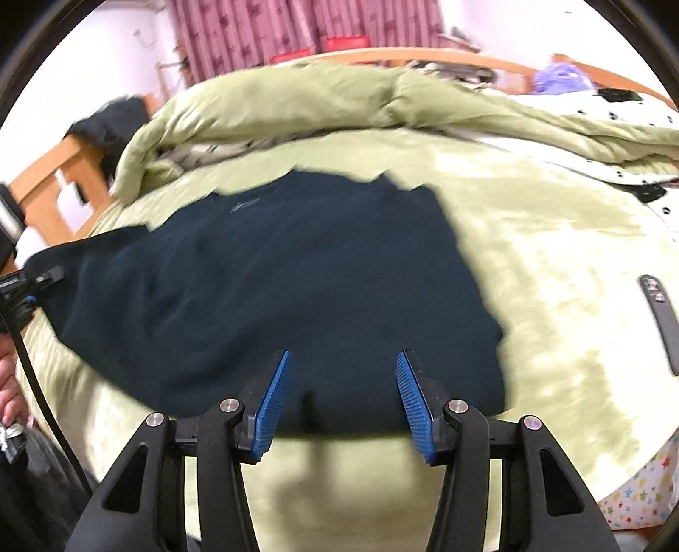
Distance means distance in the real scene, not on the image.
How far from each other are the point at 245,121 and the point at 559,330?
0.73 metres

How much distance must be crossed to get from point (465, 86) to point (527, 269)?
0.62 meters

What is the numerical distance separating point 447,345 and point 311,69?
76.3 centimetres

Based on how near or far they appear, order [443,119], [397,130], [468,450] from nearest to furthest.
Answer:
[468,450] → [443,119] → [397,130]

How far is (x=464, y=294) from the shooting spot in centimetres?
20.0

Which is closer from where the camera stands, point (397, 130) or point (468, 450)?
point (468, 450)

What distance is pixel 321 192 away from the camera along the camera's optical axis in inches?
13.88

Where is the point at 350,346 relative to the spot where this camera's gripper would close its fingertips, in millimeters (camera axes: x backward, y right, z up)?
(-56, 3, -4)

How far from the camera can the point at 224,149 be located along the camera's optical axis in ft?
1.96

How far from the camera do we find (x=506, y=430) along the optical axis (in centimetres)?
6.7

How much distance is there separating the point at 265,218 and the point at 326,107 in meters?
0.42

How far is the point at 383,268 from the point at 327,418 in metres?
0.13

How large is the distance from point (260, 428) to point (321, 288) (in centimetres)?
15.9

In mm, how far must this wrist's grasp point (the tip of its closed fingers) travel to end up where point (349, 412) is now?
48

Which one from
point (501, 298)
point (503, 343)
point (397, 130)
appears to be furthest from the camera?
point (397, 130)

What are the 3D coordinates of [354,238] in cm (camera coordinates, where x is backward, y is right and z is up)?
(-26.3, 0.9, 5.2)

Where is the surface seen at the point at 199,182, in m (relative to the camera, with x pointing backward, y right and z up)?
(-0.551, -0.371, 0.272)

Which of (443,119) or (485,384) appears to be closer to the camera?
(485,384)

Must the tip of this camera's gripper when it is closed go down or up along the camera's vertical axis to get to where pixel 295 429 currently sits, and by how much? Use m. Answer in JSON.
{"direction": "down", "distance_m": 0.058}

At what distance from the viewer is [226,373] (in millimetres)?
185

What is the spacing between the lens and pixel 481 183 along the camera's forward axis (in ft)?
1.13

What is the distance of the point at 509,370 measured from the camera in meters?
0.16

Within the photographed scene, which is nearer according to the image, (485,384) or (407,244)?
(485,384)

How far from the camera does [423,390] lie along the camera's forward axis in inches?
3.47

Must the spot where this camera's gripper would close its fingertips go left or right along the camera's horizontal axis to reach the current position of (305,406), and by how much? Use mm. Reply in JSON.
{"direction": "left", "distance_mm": 27}

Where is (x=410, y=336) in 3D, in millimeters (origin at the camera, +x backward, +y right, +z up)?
(-183, 47, -34)

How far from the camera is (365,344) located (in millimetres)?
185
